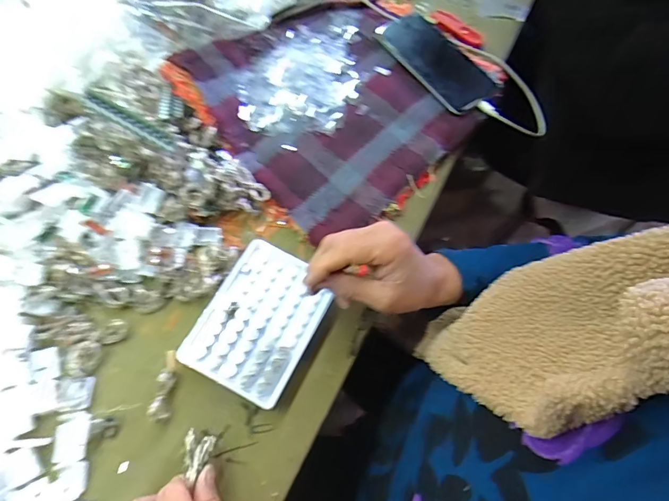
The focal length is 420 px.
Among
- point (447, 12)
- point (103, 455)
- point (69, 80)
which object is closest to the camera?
point (103, 455)

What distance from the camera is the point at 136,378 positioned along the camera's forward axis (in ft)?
1.215

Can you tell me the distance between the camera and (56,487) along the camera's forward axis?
32.4cm

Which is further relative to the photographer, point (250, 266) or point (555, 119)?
point (555, 119)

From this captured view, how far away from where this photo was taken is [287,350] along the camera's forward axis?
36.7 centimetres

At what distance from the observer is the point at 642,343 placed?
0.608 ft

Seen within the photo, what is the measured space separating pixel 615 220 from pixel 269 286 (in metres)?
0.756

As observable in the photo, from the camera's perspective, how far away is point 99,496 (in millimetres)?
329

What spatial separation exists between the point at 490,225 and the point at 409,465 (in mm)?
1102

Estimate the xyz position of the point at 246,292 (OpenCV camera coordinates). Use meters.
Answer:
(-0.082, 0.039, 0.389)

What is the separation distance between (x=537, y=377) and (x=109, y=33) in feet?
1.772

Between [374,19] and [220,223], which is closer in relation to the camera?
[220,223]

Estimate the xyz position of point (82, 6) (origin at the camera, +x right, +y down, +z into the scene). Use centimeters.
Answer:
(-29.7, -28.7, 49.0)

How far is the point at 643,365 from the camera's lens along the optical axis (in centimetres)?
18.7

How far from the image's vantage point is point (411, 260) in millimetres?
335

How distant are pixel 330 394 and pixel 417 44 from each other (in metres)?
0.438

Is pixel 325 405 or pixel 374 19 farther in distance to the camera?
pixel 374 19

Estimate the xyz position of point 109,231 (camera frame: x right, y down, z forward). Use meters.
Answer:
(-0.209, -0.017, 0.387)

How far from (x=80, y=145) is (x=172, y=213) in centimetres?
12.2

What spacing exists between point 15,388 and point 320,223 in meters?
0.299

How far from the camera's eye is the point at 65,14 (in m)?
0.493

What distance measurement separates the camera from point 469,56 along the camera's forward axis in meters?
0.547

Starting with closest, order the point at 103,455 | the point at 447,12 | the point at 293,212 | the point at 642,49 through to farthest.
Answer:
the point at 103,455 < the point at 293,212 < the point at 642,49 < the point at 447,12
